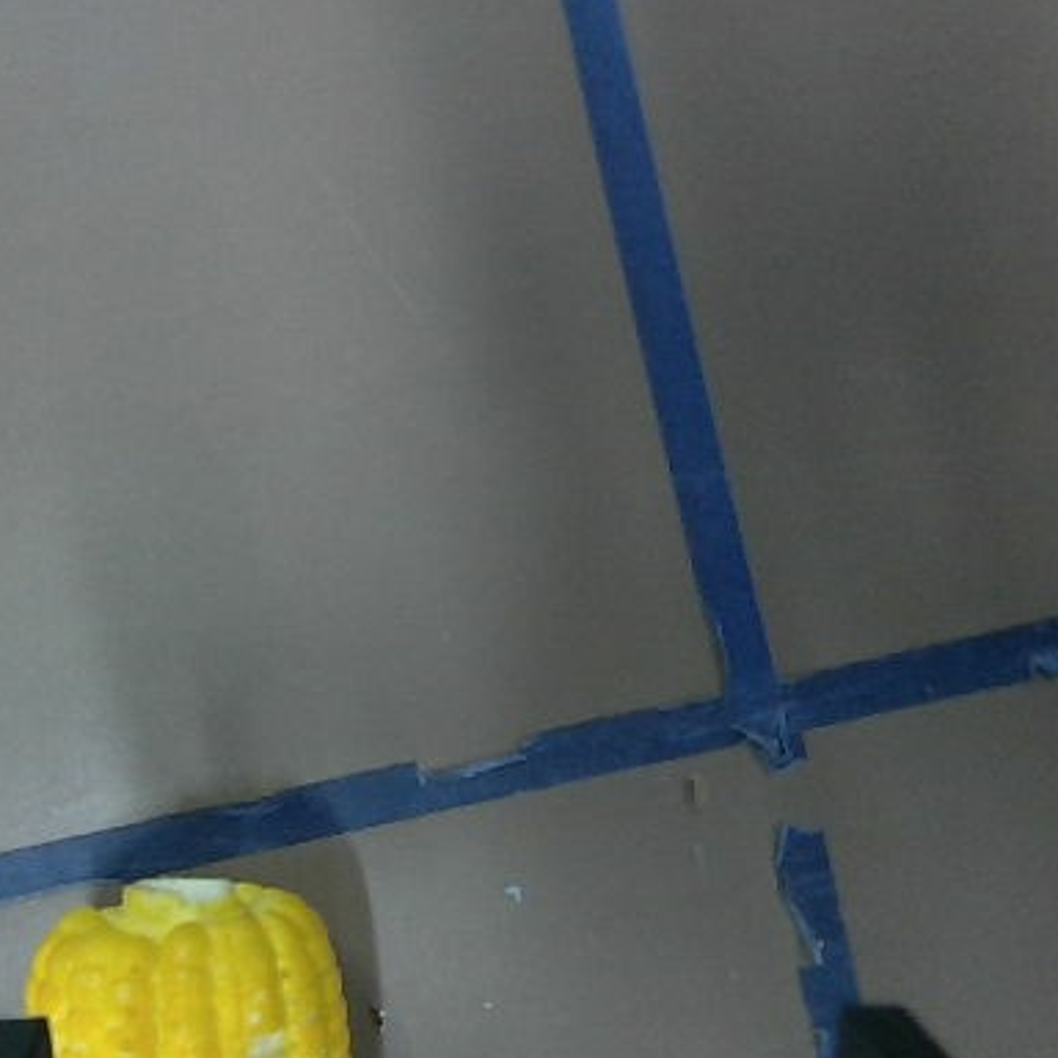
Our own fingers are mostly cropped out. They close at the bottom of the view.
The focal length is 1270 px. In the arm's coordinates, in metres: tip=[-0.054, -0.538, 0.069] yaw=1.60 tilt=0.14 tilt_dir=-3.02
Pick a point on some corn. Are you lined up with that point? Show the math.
Corn: pixel (191, 1001)
Spot straight below the gripper: (409, 914)
Offset right in the image ≈ -0.034 m
Offset up in the image ≈ -0.003 m
Image right, in the arm's axes = (cos(yaw), sin(yaw)) = (cos(1.60), sin(1.60)) = (-0.029, 1.000)
Image up, in the arm's axes = (-sin(yaw), cos(yaw)) = (-1.000, -0.029)
Move = offset right × image right + offset up × image up = -0.034 × (-0.029, 1.000) + (-0.003) × (-1.000, -0.029) = (0.004, -0.034) m
New position = tip + move = (-0.054, -0.538) + (0.004, -0.034) = (-0.050, -0.572) m
Distance to move = √(0.004² + (-0.034)²) = 0.034 m
Lined up (within 0.02 m)? 0.034 ≥ 0.02, so no
